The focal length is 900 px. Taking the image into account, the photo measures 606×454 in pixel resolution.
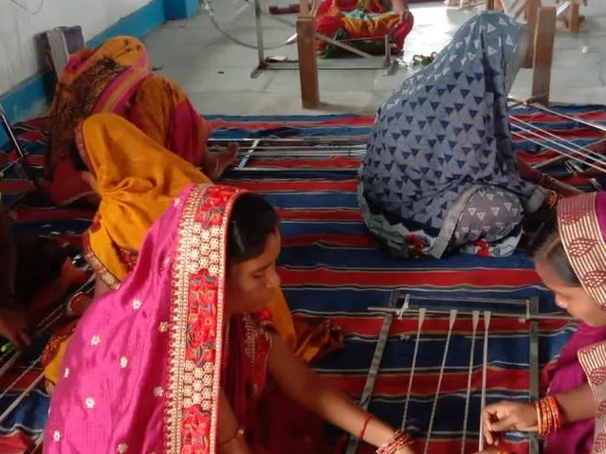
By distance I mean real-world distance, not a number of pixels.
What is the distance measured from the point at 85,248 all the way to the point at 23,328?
41cm

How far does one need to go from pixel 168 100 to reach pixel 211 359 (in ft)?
6.73

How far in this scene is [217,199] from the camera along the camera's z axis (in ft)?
4.90

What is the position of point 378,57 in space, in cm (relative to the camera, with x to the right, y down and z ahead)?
(48, -107, 577)

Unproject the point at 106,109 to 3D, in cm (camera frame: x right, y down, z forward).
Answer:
(-69, -41, 320)

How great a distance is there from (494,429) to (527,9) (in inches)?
142

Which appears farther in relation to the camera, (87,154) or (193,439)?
(87,154)

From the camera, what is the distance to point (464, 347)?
248 centimetres

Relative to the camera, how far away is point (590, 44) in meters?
5.99

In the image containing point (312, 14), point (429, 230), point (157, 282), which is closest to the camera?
point (157, 282)

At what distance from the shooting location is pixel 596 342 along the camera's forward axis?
173 centimetres

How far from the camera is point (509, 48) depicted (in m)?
2.79

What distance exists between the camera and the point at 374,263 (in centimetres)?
304

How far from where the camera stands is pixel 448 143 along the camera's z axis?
2852mm

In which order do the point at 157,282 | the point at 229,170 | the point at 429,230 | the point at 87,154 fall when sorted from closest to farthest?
1. the point at 157,282
2. the point at 87,154
3. the point at 429,230
4. the point at 229,170

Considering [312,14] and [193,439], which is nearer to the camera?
[193,439]

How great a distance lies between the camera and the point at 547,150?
393cm

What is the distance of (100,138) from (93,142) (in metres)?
0.02

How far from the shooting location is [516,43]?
9.25ft

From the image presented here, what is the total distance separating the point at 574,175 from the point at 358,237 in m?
1.00

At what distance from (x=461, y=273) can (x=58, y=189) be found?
166 centimetres

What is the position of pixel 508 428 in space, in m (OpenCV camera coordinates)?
(0.43, 0.43, 1.89)

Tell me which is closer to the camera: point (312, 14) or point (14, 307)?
point (14, 307)
